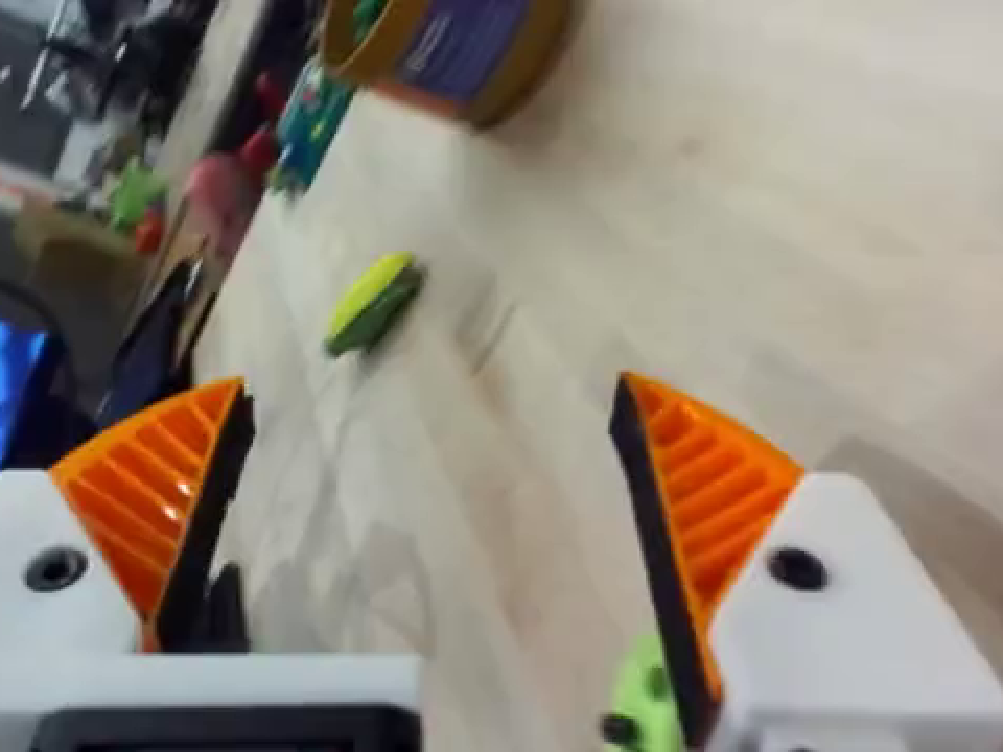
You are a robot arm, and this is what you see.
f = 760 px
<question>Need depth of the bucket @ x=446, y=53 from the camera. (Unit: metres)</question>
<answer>around 0.43 m</answer>
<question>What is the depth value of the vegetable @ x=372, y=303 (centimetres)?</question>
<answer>around 50 cm</answer>
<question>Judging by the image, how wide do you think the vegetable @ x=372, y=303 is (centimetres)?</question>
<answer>around 4 cm</answer>
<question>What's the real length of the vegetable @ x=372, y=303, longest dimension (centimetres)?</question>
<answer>around 9 cm</answer>
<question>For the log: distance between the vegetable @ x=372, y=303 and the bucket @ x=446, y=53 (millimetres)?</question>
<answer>around 158 mm</answer>
